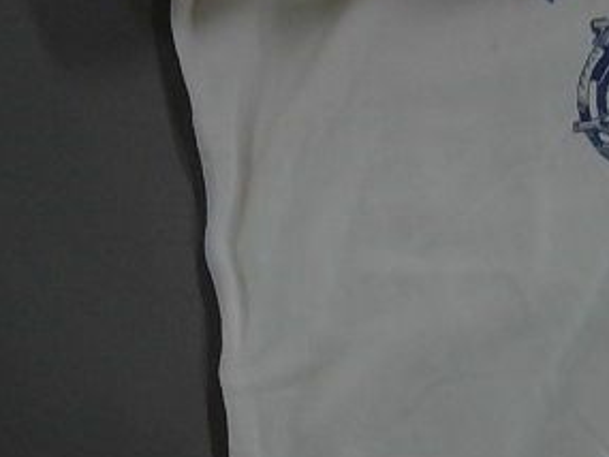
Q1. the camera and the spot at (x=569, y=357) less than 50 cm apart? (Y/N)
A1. Y

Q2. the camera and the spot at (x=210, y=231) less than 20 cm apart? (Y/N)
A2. N

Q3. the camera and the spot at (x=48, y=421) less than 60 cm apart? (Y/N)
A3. Y

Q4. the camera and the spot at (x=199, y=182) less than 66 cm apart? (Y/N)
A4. Y

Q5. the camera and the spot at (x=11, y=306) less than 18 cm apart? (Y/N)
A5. N

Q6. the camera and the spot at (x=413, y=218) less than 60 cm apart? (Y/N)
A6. Y

